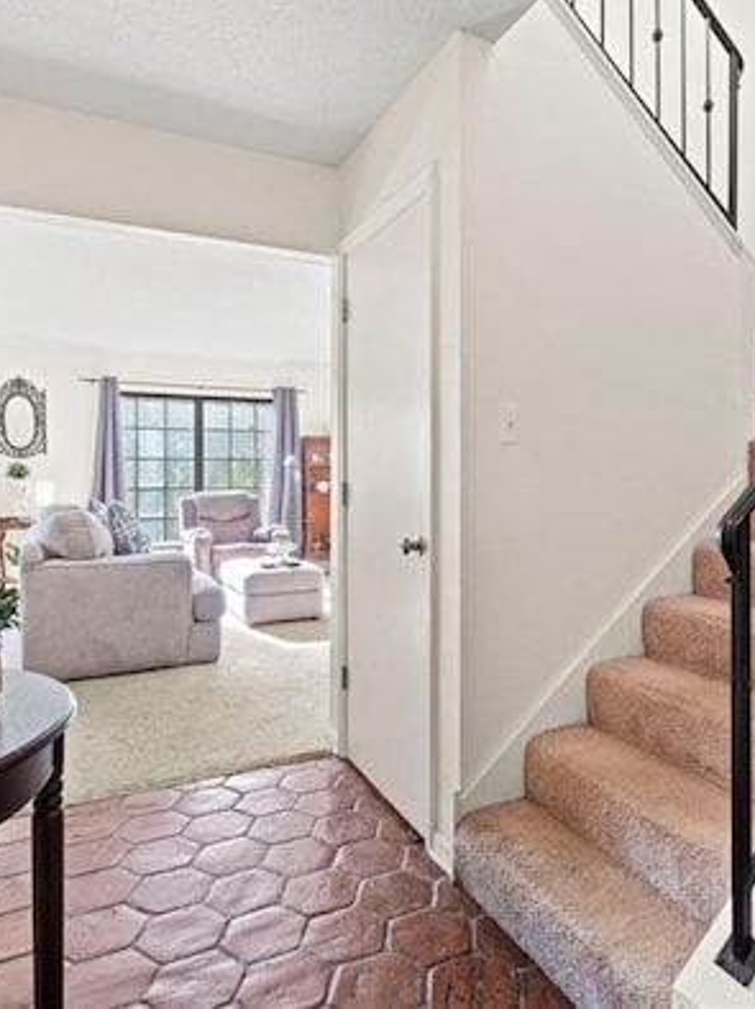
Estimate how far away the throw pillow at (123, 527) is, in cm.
498.8
